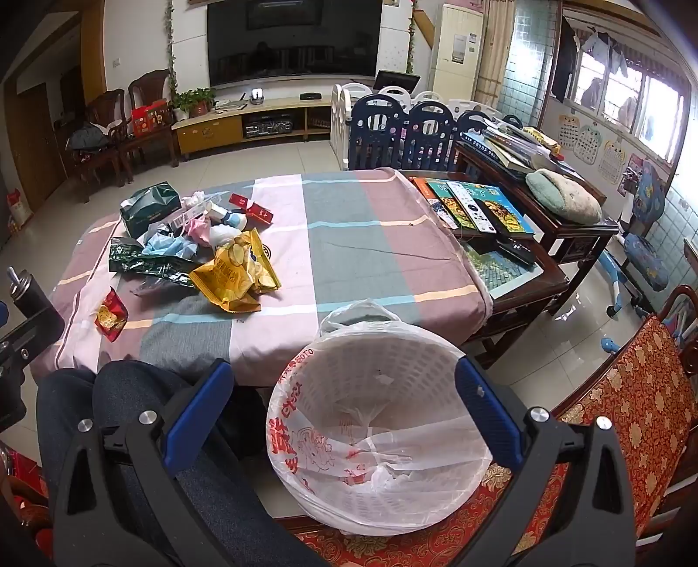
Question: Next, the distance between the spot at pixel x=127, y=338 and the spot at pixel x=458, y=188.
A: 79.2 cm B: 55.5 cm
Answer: A

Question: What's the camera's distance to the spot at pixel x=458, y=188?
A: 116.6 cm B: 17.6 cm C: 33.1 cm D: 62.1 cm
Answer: D

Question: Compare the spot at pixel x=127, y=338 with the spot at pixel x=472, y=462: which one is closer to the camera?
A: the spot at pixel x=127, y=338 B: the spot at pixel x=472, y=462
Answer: B

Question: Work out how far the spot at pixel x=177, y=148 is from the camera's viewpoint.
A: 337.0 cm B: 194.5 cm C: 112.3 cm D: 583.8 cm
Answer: B

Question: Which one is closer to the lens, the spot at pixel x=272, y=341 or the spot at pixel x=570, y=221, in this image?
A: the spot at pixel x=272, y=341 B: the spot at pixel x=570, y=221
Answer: A

